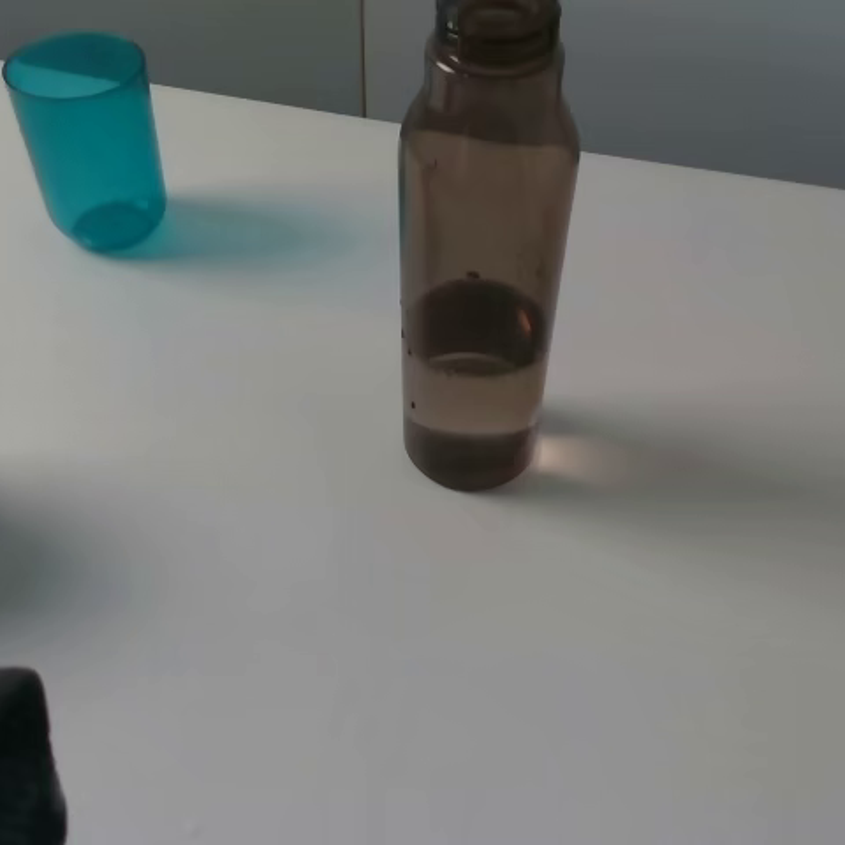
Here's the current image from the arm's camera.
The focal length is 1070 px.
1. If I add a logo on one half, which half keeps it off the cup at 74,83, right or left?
right
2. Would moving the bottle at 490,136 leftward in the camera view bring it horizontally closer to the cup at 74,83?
yes
